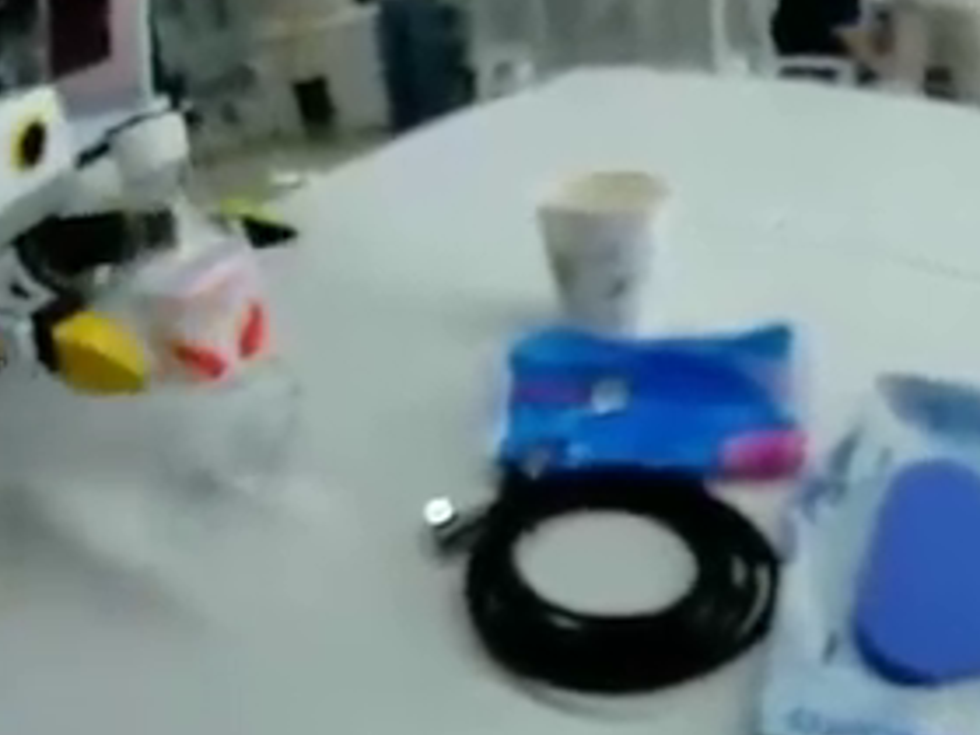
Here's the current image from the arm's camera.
[request] Estimate the actual length of the blue packet at 670,404. Measure in meters.
[reply] 0.126
[request] What is the true 3D distance from the paper cup at 600,218 to the blue packet at 670,404 (meters)?
[reply] 0.099
